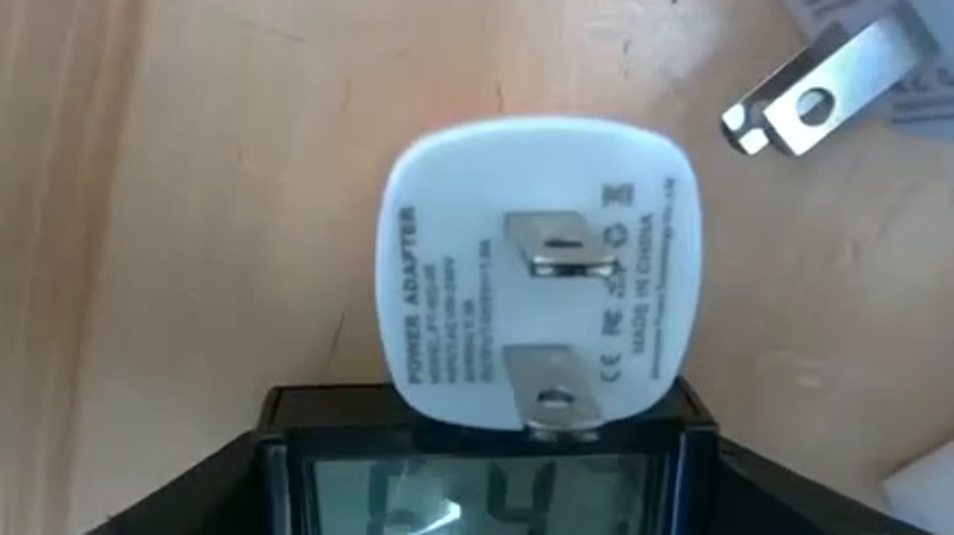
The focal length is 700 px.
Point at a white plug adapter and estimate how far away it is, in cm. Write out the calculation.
Pixel: (536, 265)
Opposite edges: (376, 276), (699, 276)
Apparent span = 699 - 376 = 323 px
True span ~ 3.0 cm
Depth = focal length * true span / apparent span = 700 * 3.0 / 323 = 6.5 cm
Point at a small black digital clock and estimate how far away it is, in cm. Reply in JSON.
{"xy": [480, 523], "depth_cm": 9.5}
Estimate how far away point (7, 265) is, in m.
0.098
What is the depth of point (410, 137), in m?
0.090
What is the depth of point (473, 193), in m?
0.061
